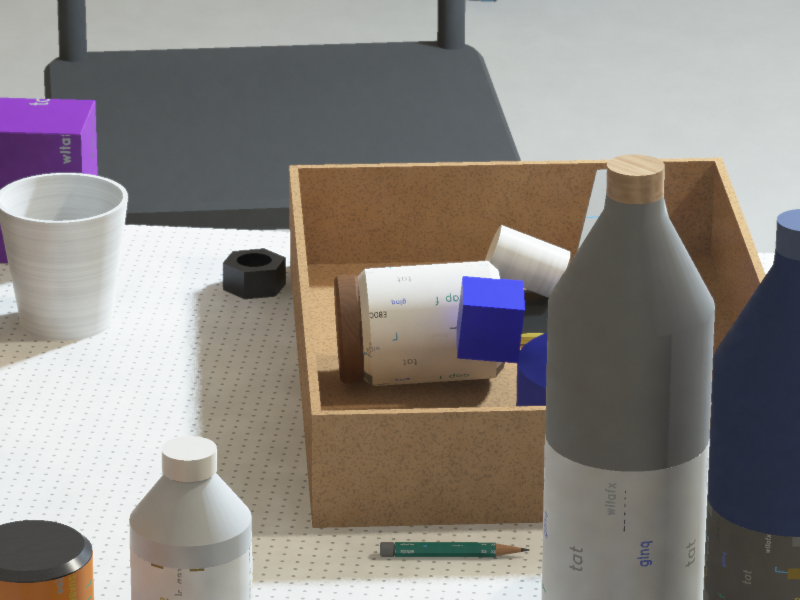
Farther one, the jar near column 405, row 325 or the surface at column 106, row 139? surface at column 106, row 139
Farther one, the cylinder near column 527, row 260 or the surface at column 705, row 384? cylinder near column 527, row 260
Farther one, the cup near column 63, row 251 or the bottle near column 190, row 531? cup
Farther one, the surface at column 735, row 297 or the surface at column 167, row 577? surface at column 735, row 297
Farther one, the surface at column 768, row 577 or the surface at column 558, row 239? surface at column 558, row 239
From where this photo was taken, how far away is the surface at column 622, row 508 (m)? 1.99
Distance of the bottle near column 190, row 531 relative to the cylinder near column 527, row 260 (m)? 0.55
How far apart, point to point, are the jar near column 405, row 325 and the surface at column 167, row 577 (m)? 0.40
